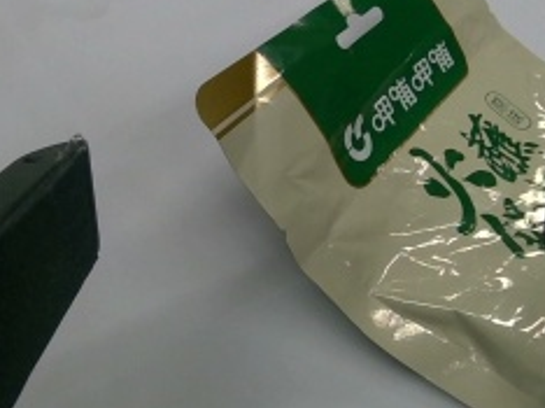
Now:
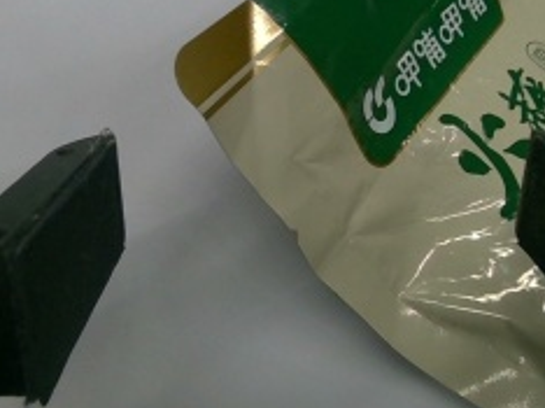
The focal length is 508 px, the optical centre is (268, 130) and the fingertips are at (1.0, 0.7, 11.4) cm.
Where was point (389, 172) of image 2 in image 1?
[365, 192]
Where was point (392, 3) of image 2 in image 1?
[372, 56]
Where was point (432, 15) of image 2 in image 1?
[405, 67]
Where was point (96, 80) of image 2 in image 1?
[129, 113]
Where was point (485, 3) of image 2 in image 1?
[452, 58]
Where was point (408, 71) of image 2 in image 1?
[384, 111]
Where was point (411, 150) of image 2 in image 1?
[384, 175]
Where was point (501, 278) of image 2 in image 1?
[457, 281]
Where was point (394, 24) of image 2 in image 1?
[373, 73]
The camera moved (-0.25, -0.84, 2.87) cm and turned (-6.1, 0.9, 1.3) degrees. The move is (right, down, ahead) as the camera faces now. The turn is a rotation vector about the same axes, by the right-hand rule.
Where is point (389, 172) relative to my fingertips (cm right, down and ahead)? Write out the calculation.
Same point in image 1: (365, 192)
Lens distortion: small
With the camera's turn undone = (365, 192) rotated by (6.1, -0.9, -1.3) degrees = (357, 135)
Parallax in y = 135 - 172 = -37 px
Pixels from centre = 135 - 130 = 5 px
Depth = (focal length × move down - pixels from centre × move ahead) / parallax = (508 × (-0.84) - 5 × 2.87) / (-37) = (-426.72 - 14.35) / (-37) = -441.07 / (-37) = 11.9 cm
Right of the camera = (x - centre x) × depth / focal length = (389 - 268) × 11.9 / 508 = 2.8 cm
Down from the camera = (y - centre y) × depth / focal length = (172 - 130) × 11.9 / 508 = 1.0 cm
Offset = (right, down, depth) - fingertips = (2.8, 1.0, 11.9) - (1.0, 0.7, 11.4) = (1.8, 0.3, 0.5) cm
Would closing now pinch that exact spot? yes
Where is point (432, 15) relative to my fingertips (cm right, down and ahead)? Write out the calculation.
Same point in image 1: (405, 67)
Lens distortion: small
With the camera's turn undone = (405, 67) rotated by (6.1, -0.9, -1.3) degrees = (397, 8)
Parallax in x = 397 - 432 = -35 px
Pixels from centre = 397 - 268 = 129 px
Depth = (focal length × move right - pixels from centre × move ahead) / parallax = (508 × (-0.25) - 129 × 2.87) / (-35) = (-127 - 370.23) / (-35) = -497.23 / (-35) = 14.2 cm
Right of the camera = (x - centre x) × depth / focal length = (432 - 268) × 14.2 / 508 = 4.6 cm
Down from the camera = (y - centre y) × depth / focal length = (15 - 130) × 14.2 / 508 = -3.2 cm
Offset = (right, down, depth) - fingertips = (4.6, -3.2, 14.2) - (1.0, 0.7, 11.4) = (3.6, -3.9, 2.8) cm
Would closing now pinch that exact spot? no
